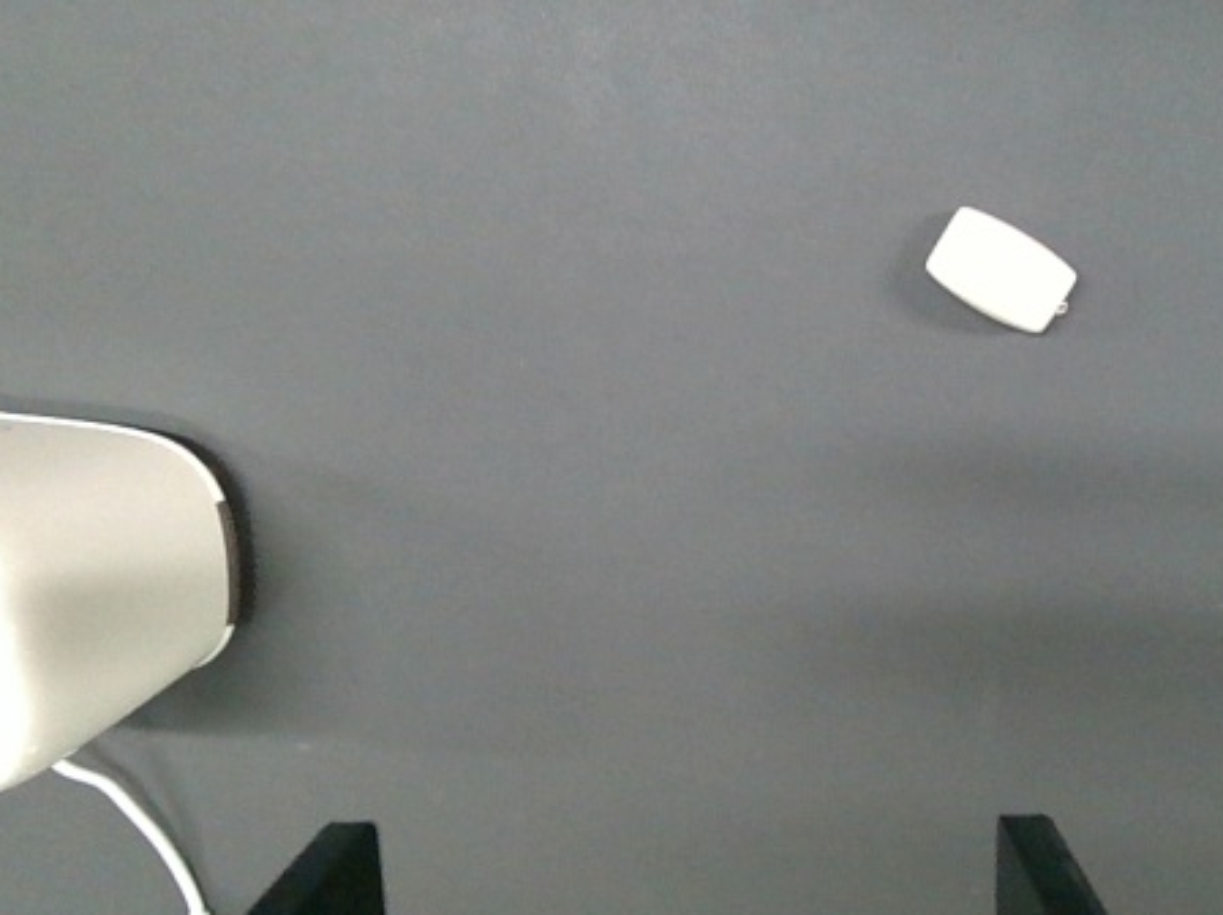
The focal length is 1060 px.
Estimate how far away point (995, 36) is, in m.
0.466
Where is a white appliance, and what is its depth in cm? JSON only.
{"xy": [47, 603], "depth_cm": 42.6}
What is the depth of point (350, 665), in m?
0.583
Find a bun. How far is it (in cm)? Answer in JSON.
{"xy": [1001, 268], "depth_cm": 47.3}
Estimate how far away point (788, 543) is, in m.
0.540
